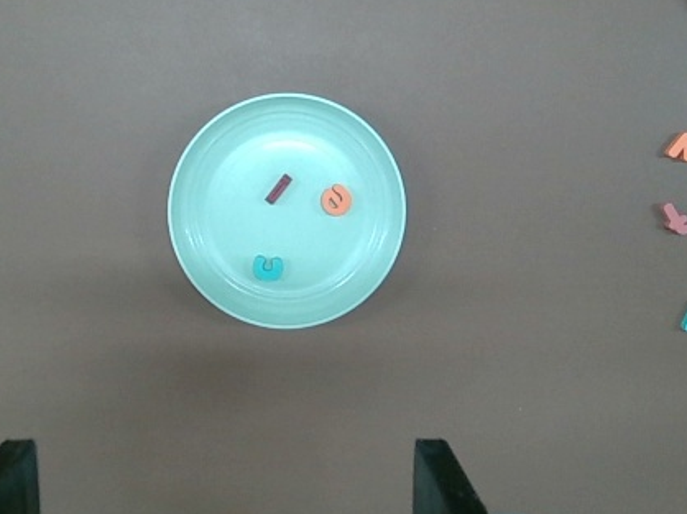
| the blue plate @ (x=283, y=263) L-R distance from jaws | 2.3 centimetres right |
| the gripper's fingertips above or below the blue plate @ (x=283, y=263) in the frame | below |
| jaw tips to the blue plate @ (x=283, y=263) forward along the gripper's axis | 39.0 centimetres |
